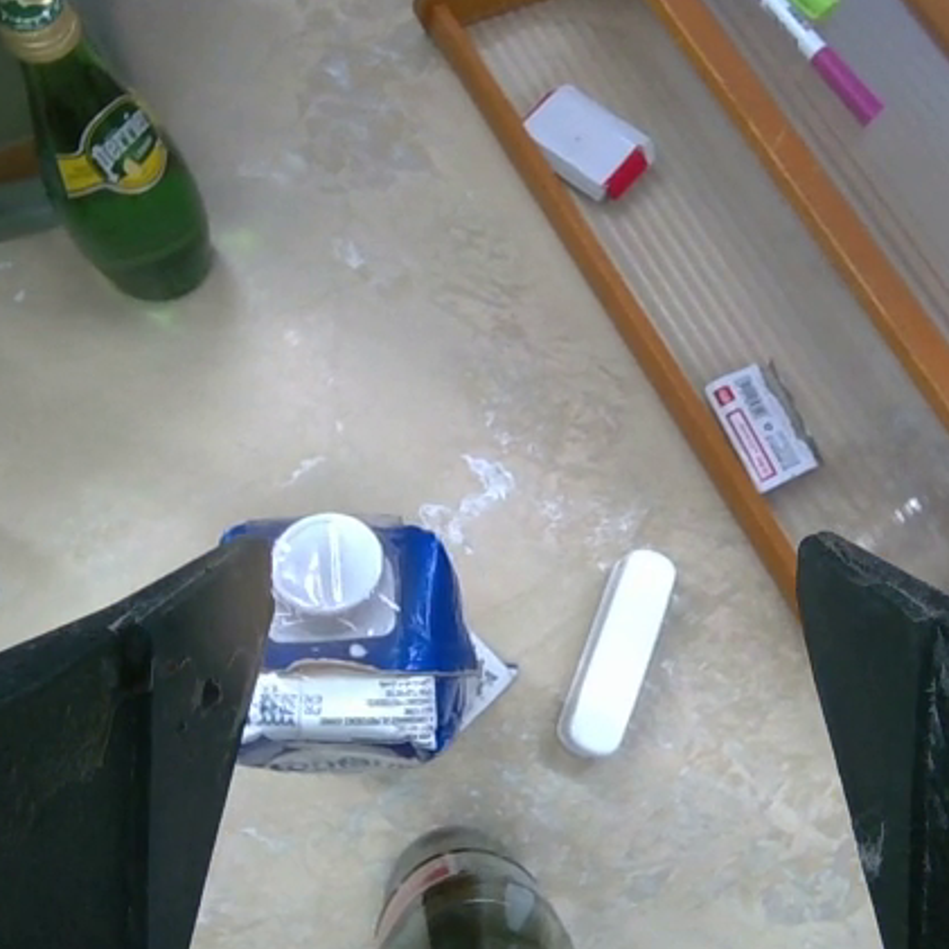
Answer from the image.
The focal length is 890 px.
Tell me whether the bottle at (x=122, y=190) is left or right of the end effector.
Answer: Left.
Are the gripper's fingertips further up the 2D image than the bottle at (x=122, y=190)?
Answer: No.
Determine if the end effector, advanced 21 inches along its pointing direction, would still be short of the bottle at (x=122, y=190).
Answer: No.
